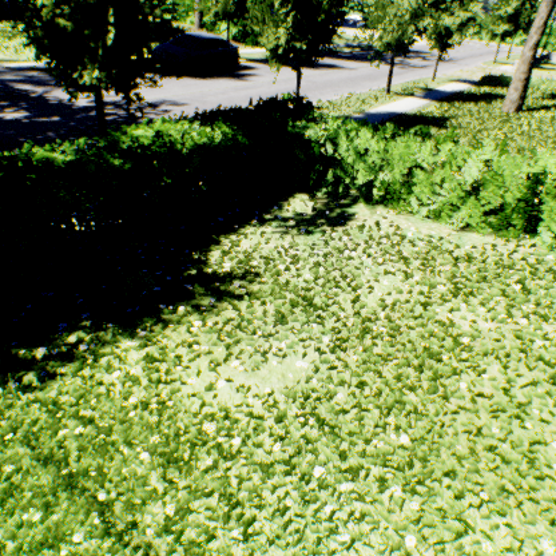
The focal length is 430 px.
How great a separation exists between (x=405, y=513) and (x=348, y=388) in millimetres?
1345

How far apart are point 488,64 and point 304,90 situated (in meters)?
25.3

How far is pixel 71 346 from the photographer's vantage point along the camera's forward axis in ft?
17.7

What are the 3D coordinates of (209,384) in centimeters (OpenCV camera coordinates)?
(-68, 108, 459)

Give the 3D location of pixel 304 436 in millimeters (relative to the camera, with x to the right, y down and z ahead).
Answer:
(262, 1444, 4047)

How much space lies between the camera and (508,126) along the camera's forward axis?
15.2 m

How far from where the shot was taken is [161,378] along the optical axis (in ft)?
15.7

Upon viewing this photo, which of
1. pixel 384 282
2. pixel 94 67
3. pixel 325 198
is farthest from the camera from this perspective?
pixel 325 198

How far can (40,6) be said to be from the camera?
7535mm

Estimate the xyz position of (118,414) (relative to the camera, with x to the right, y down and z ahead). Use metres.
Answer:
(-1.51, 1.30, 4.43)

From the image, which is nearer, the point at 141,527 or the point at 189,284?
the point at 141,527

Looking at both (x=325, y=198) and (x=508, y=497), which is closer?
(x=508, y=497)

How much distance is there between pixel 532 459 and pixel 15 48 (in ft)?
88.8

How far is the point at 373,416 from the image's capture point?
13.7 ft

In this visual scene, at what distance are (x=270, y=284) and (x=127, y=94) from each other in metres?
6.24

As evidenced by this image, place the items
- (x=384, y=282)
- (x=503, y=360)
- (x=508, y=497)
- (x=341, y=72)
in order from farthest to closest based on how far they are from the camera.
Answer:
(x=341, y=72)
(x=384, y=282)
(x=503, y=360)
(x=508, y=497)

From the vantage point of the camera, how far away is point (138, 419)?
431 centimetres

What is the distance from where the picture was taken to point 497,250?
6.92m

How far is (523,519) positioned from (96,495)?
133 inches

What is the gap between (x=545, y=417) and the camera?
4.04 meters

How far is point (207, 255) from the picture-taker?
23.6 ft

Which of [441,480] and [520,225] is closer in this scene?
[441,480]

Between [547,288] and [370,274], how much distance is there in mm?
2554
